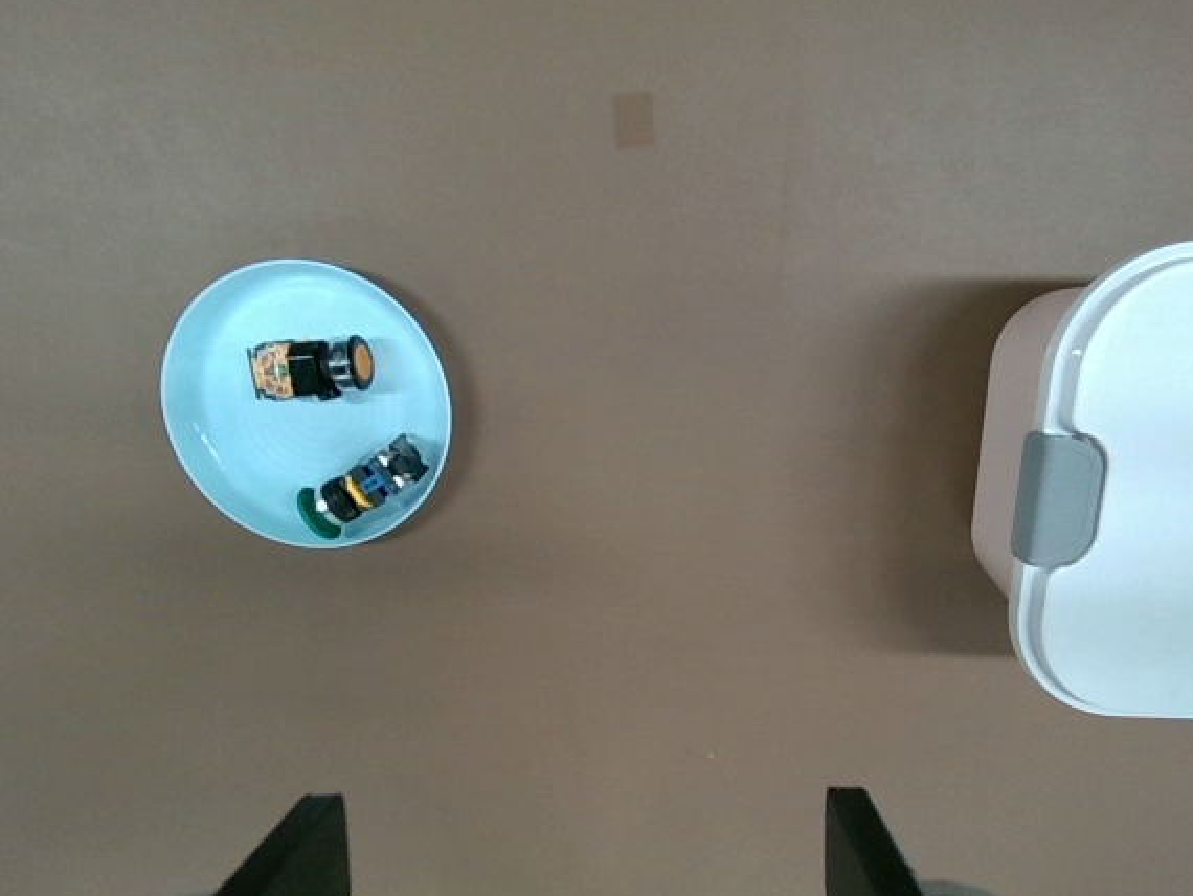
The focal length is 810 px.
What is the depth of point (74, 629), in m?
0.580
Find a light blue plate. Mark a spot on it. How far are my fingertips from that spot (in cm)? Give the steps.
Where the fingertips would meet: at (591, 805), depth: about 16.4 cm
Light blue plate: at (248, 449), depth: about 54.0 cm
Forward = object depth - fingertip depth = 54.0 - 16.4 = 37.6 cm
Right of the fingertips: about -25.4 cm
Down from the fingertips: about -9.6 cm
Distance = sqrt(forward^2 + right^2 + down^2) = sqrt(37.6^2 + (-25.4)^2 + (-9.6)^2) = 46.4 cm
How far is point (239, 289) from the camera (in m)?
0.506
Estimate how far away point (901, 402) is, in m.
0.527
